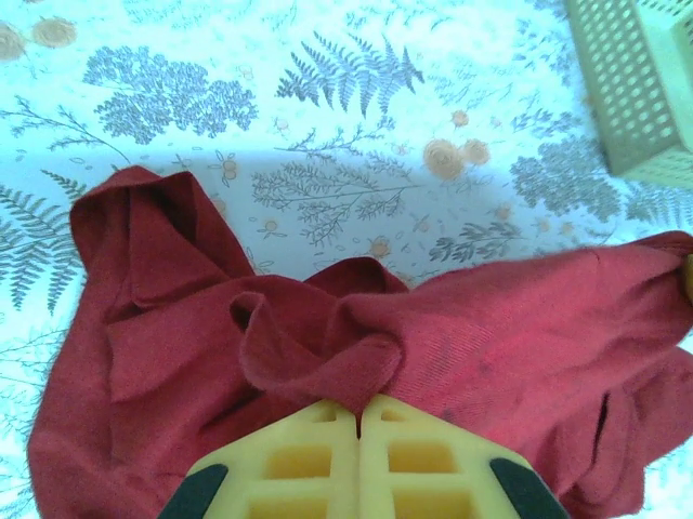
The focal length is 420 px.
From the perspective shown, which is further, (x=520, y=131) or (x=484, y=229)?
(x=520, y=131)

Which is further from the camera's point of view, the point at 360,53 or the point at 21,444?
the point at 360,53

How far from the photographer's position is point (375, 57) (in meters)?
0.413

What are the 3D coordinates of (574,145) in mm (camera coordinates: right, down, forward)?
(250, -128, 466)

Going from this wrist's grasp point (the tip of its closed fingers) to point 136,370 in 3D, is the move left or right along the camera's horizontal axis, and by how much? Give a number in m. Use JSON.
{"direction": "left", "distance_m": 0.126}

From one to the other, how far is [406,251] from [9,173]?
292 mm

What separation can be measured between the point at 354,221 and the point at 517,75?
0.282m

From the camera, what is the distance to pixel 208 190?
1.049 feet

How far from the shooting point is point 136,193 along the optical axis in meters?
0.275

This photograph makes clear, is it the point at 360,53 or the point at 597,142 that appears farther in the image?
the point at 597,142

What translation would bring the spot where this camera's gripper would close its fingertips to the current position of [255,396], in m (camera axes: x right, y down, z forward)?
(-0.060, 0.049, 0.165)

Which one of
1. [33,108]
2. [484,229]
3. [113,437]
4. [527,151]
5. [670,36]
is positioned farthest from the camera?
[670,36]

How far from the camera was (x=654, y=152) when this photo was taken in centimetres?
41.7

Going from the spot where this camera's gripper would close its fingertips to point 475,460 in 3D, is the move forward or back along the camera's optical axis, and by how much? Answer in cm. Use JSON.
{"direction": "back", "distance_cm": 3.0}

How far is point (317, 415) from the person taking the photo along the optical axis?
0.080m

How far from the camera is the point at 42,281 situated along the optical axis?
26.7cm

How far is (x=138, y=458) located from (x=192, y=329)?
7.4 cm

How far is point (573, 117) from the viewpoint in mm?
481

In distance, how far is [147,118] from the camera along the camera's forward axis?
322 mm

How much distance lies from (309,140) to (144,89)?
13.4 cm

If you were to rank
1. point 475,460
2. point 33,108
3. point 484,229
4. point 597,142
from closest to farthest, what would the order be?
point 475,460
point 33,108
point 484,229
point 597,142

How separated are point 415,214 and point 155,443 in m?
0.259

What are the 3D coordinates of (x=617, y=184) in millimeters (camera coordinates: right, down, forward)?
(300, -85, 469)

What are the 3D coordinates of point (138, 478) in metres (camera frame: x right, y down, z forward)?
(-0.116, 0.119, 0.227)

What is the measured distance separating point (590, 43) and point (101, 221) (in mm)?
555

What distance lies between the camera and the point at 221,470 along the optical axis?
0.203ft

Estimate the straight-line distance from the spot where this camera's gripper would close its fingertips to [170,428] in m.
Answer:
0.182
